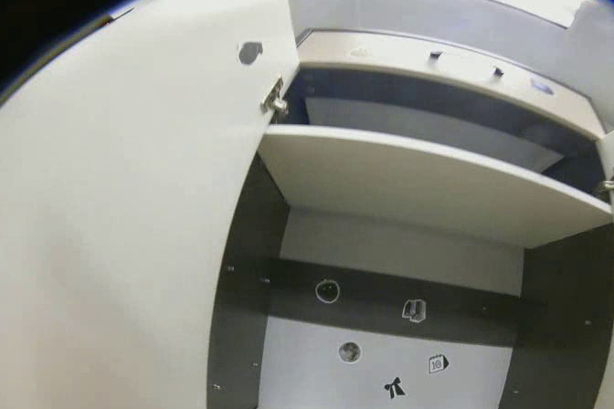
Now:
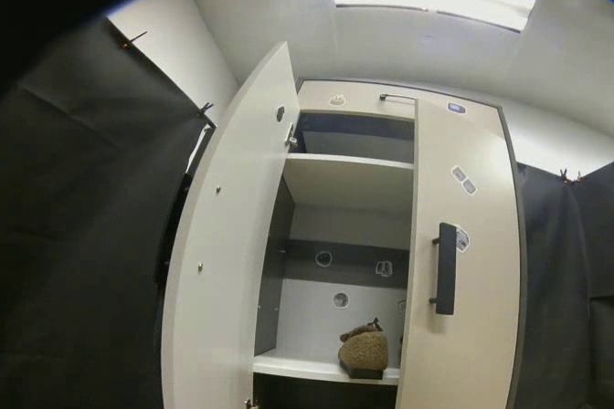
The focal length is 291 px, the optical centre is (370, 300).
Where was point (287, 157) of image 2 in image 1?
[271, 128]
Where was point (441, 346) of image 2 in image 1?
out of view
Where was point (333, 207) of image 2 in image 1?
[344, 214]
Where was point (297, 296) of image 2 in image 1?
[287, 342]
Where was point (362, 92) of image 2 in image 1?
[400, 46]
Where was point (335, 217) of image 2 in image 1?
[347, 229]
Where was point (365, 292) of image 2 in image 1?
[385, 343]
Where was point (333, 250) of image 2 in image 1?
[342, 279]
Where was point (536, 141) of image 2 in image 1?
hidden
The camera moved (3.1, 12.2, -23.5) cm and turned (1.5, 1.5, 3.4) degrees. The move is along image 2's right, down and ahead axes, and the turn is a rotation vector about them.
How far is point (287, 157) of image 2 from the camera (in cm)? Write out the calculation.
Match in image 1: (271, 128)
Lens distortion: too large to triangulate
Depth by eye ≈ 49.4 cm
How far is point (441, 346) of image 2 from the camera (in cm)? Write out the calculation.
Match in image 1: out of view, so can't triangulate
Depth by eye ≈ 40.7 cm
